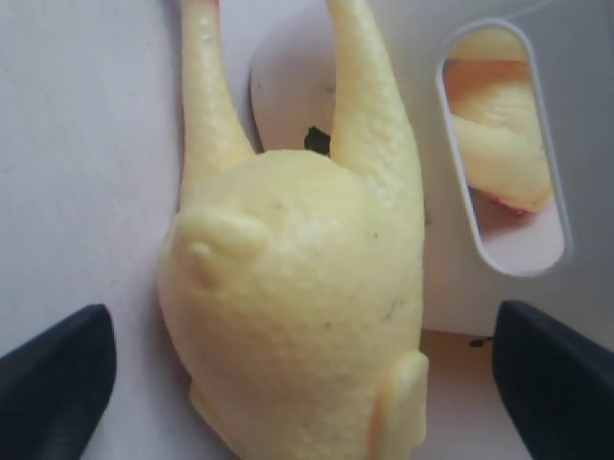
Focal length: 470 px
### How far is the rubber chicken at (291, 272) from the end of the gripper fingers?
1.7cm

